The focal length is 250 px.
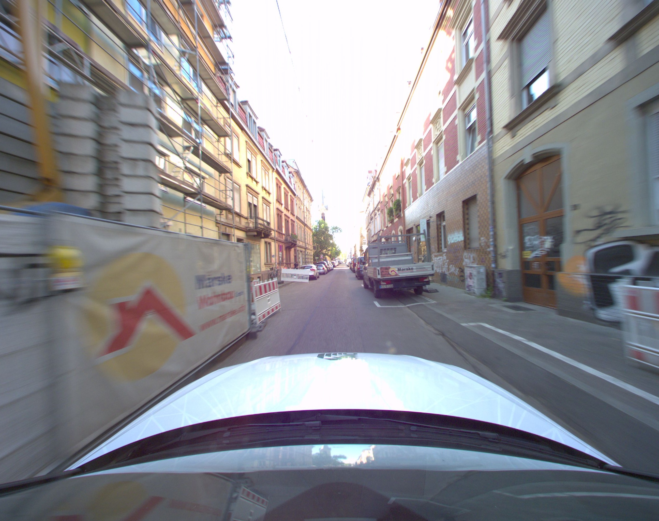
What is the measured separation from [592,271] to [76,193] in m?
9.45

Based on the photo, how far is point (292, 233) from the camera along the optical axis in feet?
96.3

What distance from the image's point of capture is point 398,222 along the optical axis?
22.3 m

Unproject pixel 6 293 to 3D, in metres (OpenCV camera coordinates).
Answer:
(-2.06, 0.21, 1.55)

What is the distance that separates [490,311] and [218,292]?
634cm

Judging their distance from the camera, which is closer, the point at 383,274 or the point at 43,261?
the point at 43,261

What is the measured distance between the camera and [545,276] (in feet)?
21.2

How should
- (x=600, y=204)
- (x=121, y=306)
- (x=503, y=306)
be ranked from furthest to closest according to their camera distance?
1. (x=503, y=306)
2. (x=600, y=204)
3. (x=121, y=306)

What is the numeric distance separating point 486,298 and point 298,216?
33.5 metres

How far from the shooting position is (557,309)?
223 inches

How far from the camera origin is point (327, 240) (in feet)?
217

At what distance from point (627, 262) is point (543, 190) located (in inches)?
113

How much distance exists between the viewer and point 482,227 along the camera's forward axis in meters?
8.83

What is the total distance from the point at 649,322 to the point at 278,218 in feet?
88.1

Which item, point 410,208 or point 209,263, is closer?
point 209,263

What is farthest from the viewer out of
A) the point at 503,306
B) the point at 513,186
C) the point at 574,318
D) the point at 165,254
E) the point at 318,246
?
the point at 318,246

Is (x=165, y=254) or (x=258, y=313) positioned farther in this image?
(x=258, y=313)

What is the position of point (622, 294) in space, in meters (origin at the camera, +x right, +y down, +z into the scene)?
(3.64, 0.44, 3.11)

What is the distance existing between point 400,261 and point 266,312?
6555 mm

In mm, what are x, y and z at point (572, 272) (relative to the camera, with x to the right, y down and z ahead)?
(5077, 283, 5253)

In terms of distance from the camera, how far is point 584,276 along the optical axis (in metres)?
4.98

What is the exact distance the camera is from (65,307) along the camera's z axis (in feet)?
5.91

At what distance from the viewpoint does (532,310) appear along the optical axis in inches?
236
